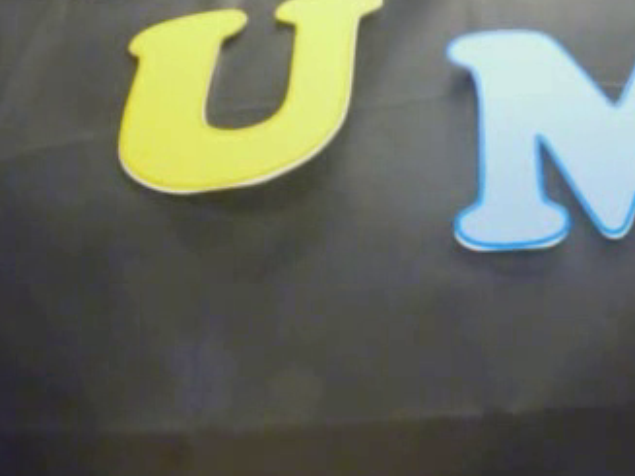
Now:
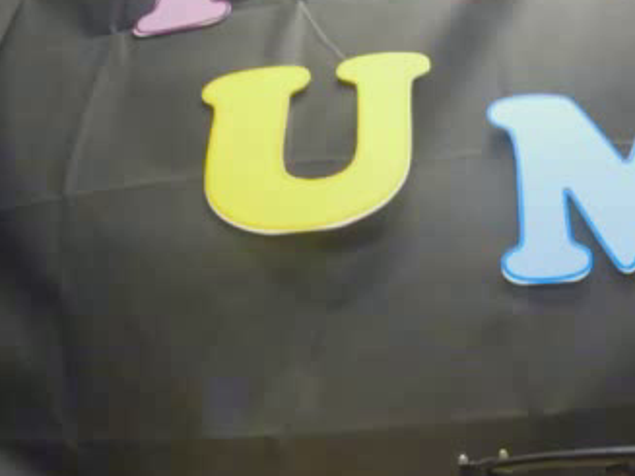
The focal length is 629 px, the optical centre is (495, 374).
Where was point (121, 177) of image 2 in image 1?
[39, 138]
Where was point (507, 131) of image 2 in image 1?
[470, 70]
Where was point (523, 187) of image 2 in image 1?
[485, 134]
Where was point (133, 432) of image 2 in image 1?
[38, 423]
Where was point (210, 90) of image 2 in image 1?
[139, 40]
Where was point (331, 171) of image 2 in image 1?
[257, 120]
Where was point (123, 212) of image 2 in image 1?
[38, 177]
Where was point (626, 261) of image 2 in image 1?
[612, 224]
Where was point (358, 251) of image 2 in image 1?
[287, 214]
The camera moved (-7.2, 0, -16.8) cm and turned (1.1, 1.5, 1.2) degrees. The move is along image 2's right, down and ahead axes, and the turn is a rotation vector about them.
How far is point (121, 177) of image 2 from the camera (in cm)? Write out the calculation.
Match in image 1: (39, 138)
Lens distortion: too large to triangulate
Depth by eye ≈ 77.7 cm
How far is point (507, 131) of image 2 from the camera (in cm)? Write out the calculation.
Match in image 1: (470, 70)
Lens distortion: too large to triangulate
Depth by eye ≈ 84.7 cm
